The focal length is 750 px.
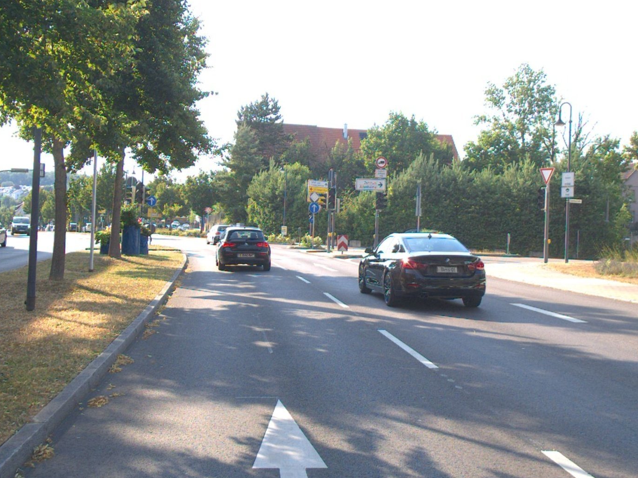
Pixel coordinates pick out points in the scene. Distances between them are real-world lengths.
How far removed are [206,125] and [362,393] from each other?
2427cm

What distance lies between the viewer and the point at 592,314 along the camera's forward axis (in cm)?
1397

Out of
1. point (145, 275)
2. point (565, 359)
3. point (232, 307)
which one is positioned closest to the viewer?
point (565, 359)

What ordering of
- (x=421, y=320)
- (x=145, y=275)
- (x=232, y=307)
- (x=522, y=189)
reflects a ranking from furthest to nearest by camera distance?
(x=522, y=189)
(x=145, y=275)
(x=232, y=307)
(x=421, y=320)

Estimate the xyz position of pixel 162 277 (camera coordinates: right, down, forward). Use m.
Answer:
(-4.15, 0.97, 19.60)

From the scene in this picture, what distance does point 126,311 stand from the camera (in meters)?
12.1

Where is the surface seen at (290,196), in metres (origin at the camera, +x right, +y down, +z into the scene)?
(-2.59, -3.63, 67.08)

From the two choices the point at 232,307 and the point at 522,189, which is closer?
the point at 232,307

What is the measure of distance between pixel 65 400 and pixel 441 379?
3741 millimetres

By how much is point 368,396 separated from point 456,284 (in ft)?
22.7

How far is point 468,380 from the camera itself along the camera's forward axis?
25.5ft

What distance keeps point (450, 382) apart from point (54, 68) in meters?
5.17

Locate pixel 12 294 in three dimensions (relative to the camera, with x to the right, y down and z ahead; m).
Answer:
(-5.90, 1.03, 14.17)

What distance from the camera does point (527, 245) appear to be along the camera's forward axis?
182 feet

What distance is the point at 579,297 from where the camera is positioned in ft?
58.6

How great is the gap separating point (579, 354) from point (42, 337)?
6.72 meters

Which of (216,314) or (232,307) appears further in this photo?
(232,307)

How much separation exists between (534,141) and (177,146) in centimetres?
6129

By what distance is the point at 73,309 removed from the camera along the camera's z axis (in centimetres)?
1228

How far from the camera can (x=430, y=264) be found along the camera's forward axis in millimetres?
13638

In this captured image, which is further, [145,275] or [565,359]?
[145,275]

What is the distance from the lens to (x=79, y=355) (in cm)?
788

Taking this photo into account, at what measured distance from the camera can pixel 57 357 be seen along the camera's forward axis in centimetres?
778
